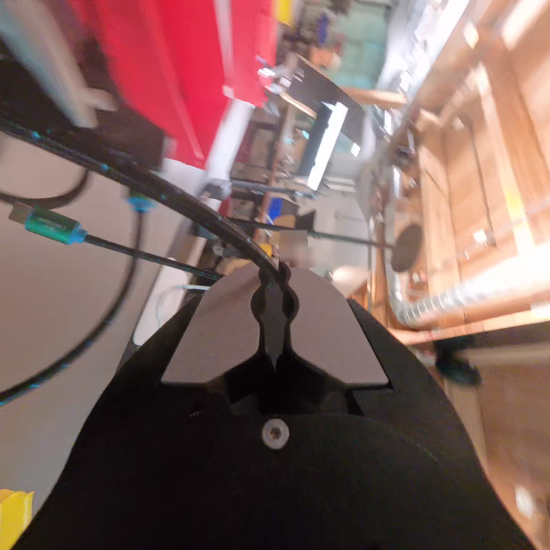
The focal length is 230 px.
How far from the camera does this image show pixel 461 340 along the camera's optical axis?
2.409 metres

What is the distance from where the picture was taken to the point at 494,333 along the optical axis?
7.072ft

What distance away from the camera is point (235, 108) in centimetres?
89.4

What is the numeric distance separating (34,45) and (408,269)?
1.906 metres

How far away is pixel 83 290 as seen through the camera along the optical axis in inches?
14.44

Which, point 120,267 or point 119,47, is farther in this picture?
point 120,267

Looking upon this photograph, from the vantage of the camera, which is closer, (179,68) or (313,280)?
(313,280)

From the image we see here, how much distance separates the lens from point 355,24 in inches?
174.87

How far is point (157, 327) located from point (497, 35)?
5.460 metres

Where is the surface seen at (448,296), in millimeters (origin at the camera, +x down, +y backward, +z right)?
(212, -2258, 1697)

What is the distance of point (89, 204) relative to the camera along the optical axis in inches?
13.62

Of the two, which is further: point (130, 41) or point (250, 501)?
point (130, 41)

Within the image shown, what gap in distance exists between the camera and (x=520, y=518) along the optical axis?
6.709ft

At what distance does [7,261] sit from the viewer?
0.259 meters

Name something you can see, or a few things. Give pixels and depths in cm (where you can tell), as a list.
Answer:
- black braided HDMI cable (166, 184)
- teal HDMI plug (50, 226): 11.7 cm
- pale table (59, 312): 33.3 cm
- blurred black box (128, 139): 16.7 cm
- red panel (181, 73): 50.7 cm

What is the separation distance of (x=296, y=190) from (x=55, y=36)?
2.892 feet

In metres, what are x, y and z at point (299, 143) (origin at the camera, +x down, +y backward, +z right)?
(-1.618, -2.843, 0.305)

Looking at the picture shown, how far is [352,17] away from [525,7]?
2.604 m
